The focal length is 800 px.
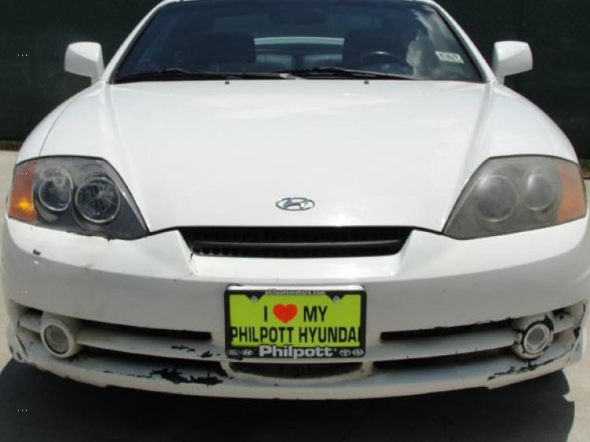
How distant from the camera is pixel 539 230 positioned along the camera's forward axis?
87.4 inches

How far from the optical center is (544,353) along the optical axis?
7.36 feet

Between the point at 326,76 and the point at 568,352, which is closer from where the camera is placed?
the point at 568,352

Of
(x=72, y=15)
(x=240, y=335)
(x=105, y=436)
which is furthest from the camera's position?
(x=72, y=15)

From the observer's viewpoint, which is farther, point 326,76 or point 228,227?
point 326,76

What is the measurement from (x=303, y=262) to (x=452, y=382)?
509 millimetres

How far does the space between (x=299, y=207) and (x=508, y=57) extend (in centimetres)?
184

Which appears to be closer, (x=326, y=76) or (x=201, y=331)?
(x=201, y=331)

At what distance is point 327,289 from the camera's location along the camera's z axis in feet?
6.55

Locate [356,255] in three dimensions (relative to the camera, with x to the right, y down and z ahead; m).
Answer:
(0.16, 0.09, 2.10)

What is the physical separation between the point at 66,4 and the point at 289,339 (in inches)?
288

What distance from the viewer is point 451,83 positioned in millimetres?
3045

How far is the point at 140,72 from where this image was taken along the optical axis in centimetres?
321

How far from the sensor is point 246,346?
80.7 inches

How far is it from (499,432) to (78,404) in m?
1.38

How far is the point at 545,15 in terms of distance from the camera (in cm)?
717

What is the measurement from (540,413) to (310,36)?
1951 millimetres

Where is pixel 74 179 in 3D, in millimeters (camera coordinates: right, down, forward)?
(-633, -119, 2284)

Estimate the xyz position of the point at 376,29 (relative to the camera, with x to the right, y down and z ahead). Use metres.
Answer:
(0.35, -0.82, 3.43)

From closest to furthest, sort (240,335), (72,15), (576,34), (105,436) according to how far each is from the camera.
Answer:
1. (240,335)
2. (105,436)
3. (576,34)
4. (72,15)

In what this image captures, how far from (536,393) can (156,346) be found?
1411 mm

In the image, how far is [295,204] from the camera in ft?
6.98

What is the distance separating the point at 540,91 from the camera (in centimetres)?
719
